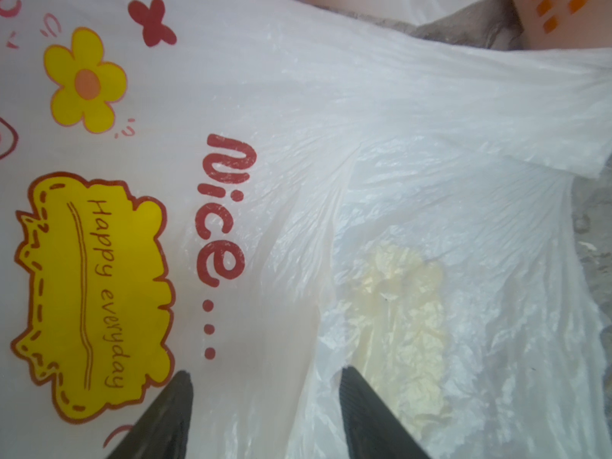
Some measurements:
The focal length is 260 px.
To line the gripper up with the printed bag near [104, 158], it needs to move eight centimetres left.
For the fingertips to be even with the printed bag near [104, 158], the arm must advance seven centimetres.
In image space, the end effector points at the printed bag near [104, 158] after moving up.
